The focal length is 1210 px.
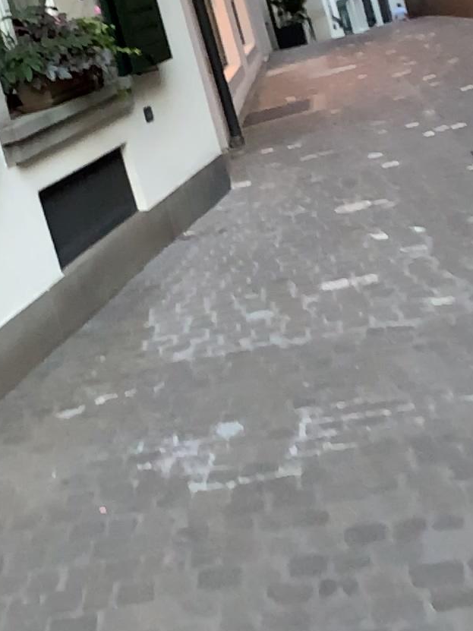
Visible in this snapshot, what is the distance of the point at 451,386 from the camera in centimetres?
361

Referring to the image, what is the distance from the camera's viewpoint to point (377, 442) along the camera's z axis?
3.32m

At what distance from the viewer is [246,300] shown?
4.95m

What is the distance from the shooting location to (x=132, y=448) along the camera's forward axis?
3.63m

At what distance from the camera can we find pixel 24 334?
15.0ft

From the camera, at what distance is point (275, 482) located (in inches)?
126

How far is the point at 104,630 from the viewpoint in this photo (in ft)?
8.74
